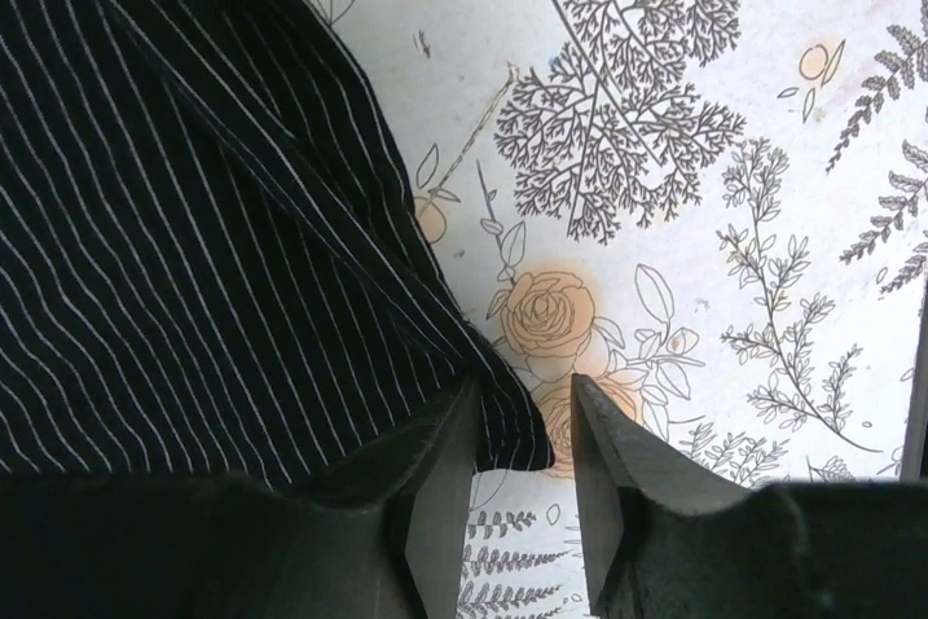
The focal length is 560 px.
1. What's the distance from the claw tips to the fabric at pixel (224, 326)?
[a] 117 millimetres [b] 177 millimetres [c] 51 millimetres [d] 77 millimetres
d
